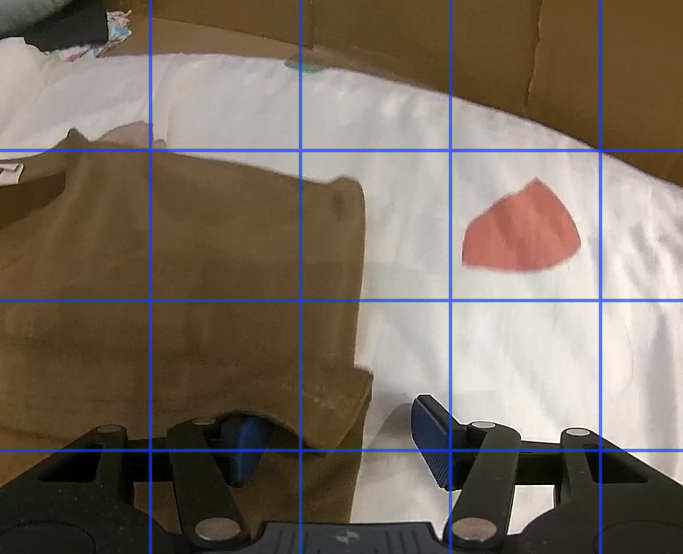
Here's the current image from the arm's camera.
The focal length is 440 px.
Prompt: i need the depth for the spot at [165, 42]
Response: approx. 43.6 cm

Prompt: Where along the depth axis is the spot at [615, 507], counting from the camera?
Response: approx. 5.1 cm

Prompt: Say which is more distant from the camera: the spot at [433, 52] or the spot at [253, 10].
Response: the spot at [253, 10]

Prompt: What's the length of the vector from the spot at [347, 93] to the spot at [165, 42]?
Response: approx. 29.0 cm

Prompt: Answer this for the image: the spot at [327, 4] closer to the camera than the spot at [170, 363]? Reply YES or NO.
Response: NO

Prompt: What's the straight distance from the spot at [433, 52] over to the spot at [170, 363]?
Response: approx. 29.4 cm

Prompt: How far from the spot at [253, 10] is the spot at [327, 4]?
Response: approx. 10.1 cm

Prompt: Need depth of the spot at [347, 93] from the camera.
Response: approx. 30.2 cm

